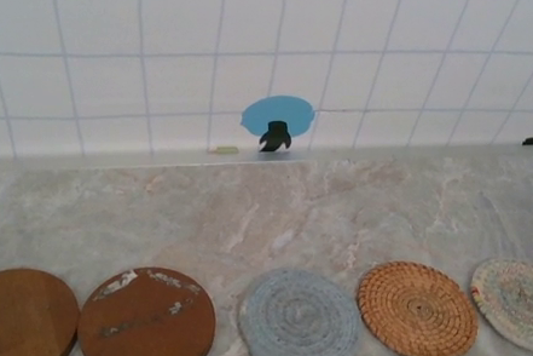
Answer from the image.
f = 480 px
If I push the brown coaster at (4, 331) from its left side, will it move toward the centre or away from the centre of the photo?
=> Toward the centre.
To push the brown coaster at (4, 331) aside, should the gripper travel along the left or right part of the frame?
=> Left.
